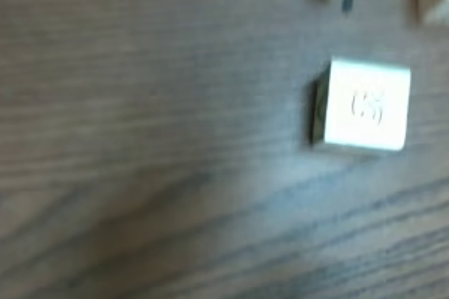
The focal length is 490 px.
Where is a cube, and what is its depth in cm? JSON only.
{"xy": [361, 100], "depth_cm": 17.8}
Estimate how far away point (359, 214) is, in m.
0.209
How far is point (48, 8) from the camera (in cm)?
19.6
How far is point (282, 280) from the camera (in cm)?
20.4
